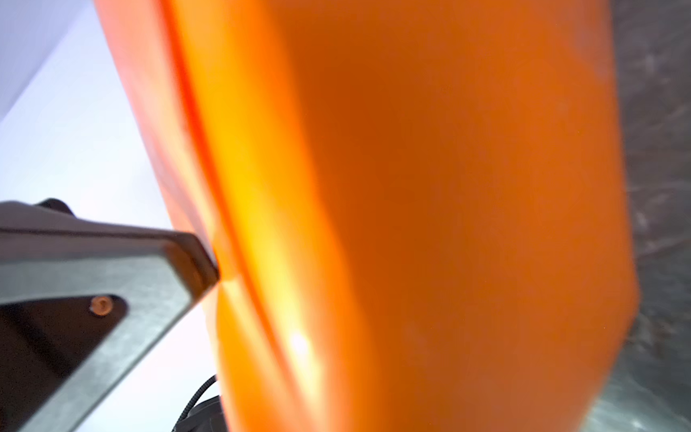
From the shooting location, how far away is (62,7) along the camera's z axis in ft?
1.73

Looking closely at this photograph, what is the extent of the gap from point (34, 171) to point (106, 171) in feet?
0.33

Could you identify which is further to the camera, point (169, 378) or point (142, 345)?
point (169, 378)

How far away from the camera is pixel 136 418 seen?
59.6cm

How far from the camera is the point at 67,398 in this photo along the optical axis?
0.07m

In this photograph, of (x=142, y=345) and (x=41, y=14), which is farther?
(x=41, y=14)

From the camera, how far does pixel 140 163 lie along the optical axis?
1.915ft

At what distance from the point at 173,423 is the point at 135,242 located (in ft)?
2.53

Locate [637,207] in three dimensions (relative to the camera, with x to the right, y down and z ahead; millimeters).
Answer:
(65, -2, 58)

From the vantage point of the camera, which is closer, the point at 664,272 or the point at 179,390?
the point at 664,272

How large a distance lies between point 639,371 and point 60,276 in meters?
0.14

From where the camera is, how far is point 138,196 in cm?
58.4

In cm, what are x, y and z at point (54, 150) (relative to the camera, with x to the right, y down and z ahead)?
(-55.2, -11.7, 52.8)

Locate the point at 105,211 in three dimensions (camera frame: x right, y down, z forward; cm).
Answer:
(-48.2, -1.0, 56.1)

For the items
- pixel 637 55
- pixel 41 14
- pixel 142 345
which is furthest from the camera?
pixel 41 14

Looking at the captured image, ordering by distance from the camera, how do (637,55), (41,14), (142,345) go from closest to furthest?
(637,55) < (142,345) < (41,14)

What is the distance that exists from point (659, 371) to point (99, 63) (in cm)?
82.3

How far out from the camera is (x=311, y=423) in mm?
63

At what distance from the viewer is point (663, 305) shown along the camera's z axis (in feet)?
0.20

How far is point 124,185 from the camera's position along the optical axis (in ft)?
1.88

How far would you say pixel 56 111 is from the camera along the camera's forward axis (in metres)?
0.53

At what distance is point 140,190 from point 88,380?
636 millimetres

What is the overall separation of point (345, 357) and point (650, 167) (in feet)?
0.25
